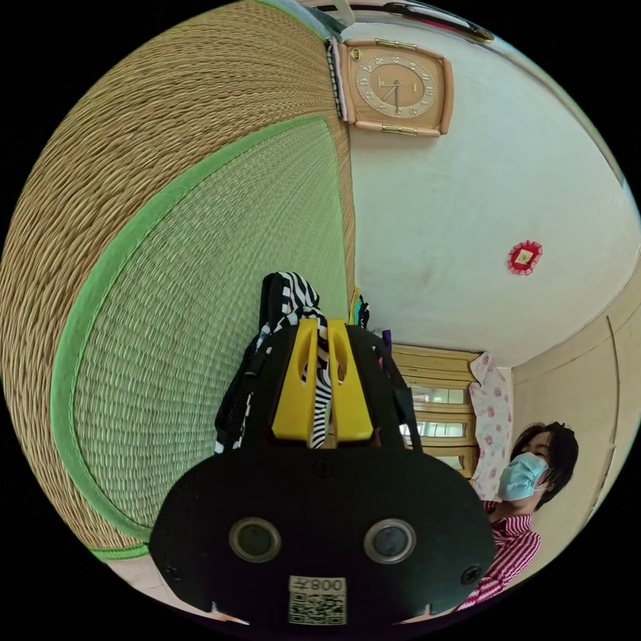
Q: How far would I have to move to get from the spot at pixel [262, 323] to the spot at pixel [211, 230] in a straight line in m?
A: 0.13
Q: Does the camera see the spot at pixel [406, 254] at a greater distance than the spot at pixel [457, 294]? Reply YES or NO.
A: NO
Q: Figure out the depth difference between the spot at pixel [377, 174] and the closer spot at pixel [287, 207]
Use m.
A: 0.43
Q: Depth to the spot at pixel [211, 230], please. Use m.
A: 0.13
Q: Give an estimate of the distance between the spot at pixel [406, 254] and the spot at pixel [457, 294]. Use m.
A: 0.60
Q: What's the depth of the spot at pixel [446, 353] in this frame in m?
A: 2.09
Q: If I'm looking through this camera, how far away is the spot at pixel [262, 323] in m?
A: 0.23
